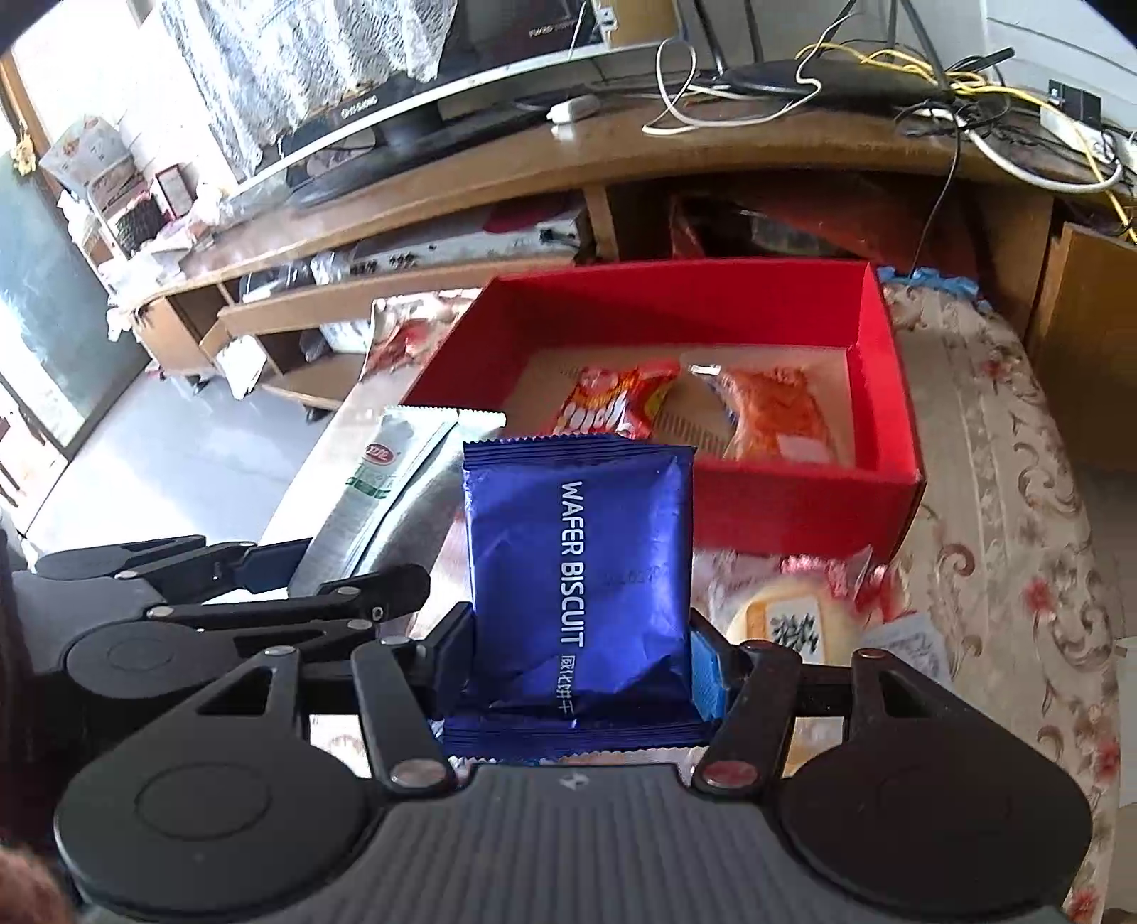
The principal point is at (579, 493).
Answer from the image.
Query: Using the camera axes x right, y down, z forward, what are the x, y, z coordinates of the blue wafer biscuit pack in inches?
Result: 0.0, 0.3, 5.1
